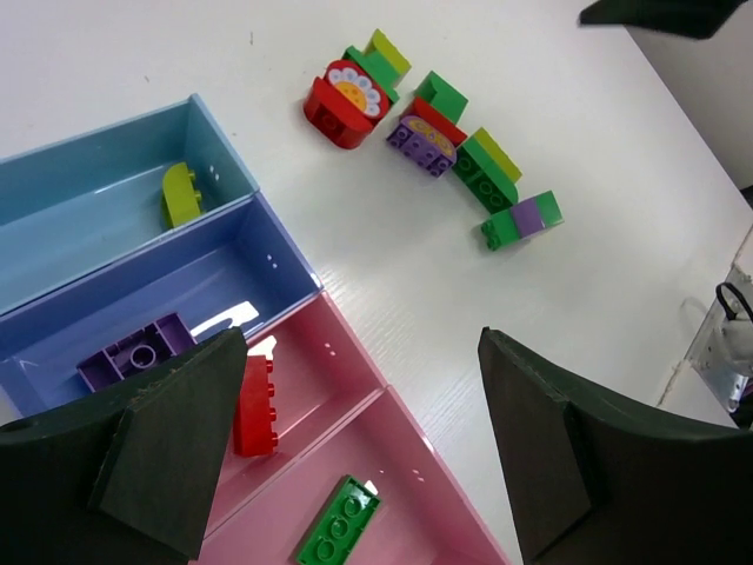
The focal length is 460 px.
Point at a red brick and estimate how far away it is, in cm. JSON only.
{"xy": [254, 406], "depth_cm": 29.6}
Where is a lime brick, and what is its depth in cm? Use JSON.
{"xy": [179, 194], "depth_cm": 30.9}
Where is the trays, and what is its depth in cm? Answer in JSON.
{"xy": [365, 436], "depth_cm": 35.0}
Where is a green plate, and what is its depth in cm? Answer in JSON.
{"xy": [338, 522], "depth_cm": 32.4}
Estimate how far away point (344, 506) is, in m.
0.32
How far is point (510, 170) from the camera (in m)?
0.46
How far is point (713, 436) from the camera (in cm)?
6.1
